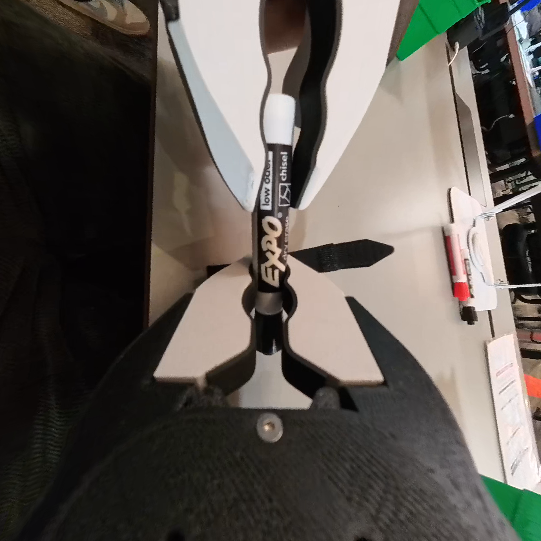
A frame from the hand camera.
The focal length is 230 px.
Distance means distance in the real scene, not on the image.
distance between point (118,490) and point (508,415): 64.4 centimetres
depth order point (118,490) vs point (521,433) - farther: point (521,433)
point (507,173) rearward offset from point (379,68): 145.9 centimetres
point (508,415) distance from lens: 42.0 centimetres
